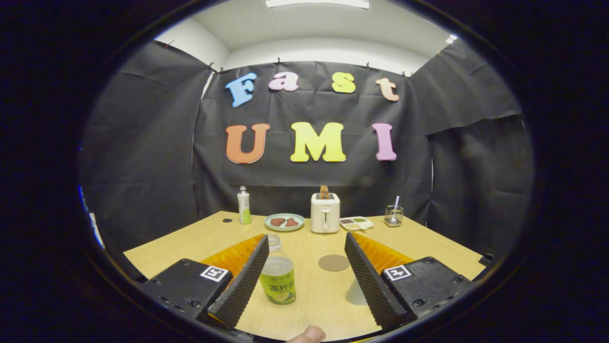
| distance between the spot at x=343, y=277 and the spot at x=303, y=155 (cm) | 79.0 |
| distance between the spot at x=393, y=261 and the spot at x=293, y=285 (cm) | 20.0 |
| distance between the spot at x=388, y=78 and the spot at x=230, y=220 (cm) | 173.4 |
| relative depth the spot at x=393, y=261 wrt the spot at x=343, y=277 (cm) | -21.8 |
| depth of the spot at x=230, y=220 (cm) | 69.0 |
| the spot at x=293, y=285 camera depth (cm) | 19.0 |
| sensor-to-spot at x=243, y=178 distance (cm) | 89.9 |
